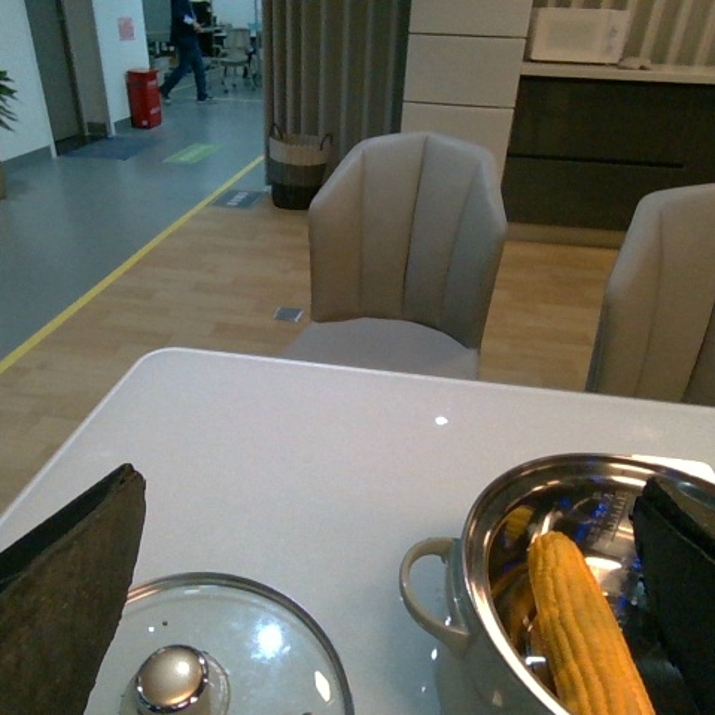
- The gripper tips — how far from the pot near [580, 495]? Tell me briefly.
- I'd put it at 38.8 cm.
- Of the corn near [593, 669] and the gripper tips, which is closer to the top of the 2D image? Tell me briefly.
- The gripper tips are closer to the top edge than the corn near [593, 669].
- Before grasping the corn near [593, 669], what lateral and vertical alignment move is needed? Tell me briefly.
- You'd go 13.2 cm to the right and 23.1 cm down.
